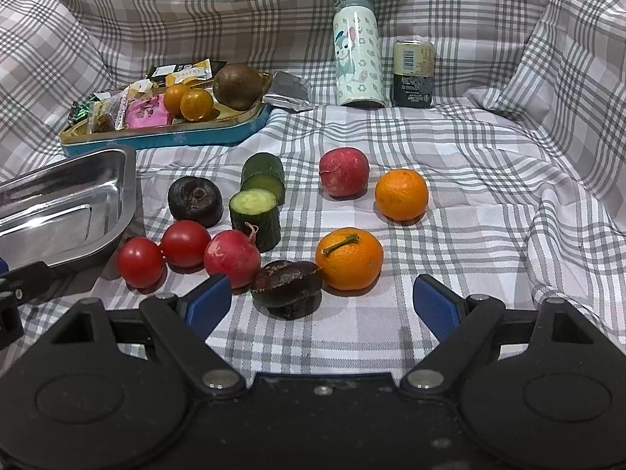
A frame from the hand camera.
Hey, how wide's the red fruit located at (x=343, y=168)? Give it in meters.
0.040 meters
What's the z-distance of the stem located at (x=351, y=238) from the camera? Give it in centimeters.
20.4 centimeters
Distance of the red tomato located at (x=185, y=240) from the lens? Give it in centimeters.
21.9 centimeters
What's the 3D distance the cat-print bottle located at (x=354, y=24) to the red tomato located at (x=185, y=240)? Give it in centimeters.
36.6 centimeters
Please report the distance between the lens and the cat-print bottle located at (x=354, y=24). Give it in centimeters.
43.9 centimeters
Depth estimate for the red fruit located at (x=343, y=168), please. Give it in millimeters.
273 millimeters
